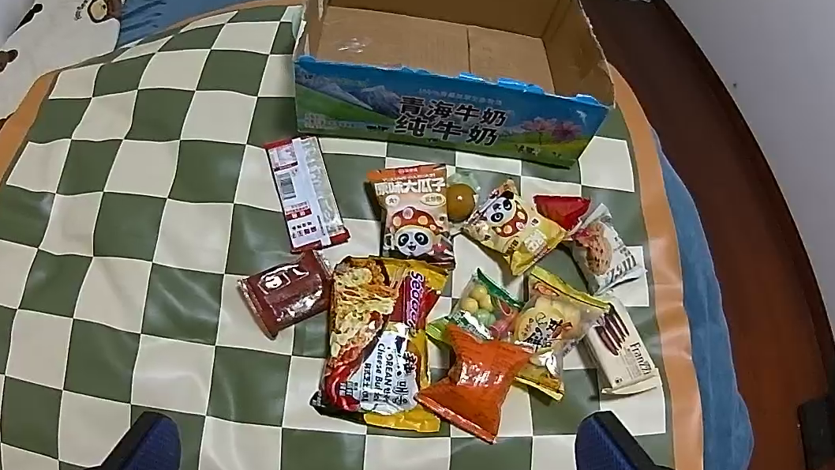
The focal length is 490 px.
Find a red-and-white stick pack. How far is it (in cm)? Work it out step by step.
Position in the image: (305, 193)
Opposite edges: (280, 202), (331, 185)
Span in pixels = sqrt((331 - 280)^2 + (202 - 185)^2) = 54 px
Real span: about 5.6 cm
Depth = focal length * real span / span in pixels = 490 * 5.6 / 54 = 50.8 cm
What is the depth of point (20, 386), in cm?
39.3
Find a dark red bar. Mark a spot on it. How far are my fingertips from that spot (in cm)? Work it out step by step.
Where the fingertips would meet: pixel (370, 396), depth: about 13.1 cm
Dark red bar: pixel (285, 291), depth: about 46.7 cm
Forward = object depth - fingertip depth = 46.7 - 13.1 = 33.6 cm
Right of the fingertips: about -8.3 cm
Down from the fingertips: about -1.4 cm
Straight-line distance = sqrt(forward^2 + right^2 + down^2) = sqrt(33.6^2 + (-8.3)^2 + (-1.4)^2) = 34.6 cm
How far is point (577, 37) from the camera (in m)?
0.533
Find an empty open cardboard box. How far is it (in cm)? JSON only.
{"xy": [444, 54], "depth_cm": 59.4}
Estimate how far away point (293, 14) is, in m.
0.600
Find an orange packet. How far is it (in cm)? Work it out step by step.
Position in the image: (472, 381)
Opposite edges: (453, 425), (490, 340)
Span in pixels = sqrt((490 - 453)^2 + (425 - 340)^2) = 93 px
Real span: about 8.7 cm
Depth = focal length * real span / span in pixels = 490 * 8.7 / 93 = 45.8 cm
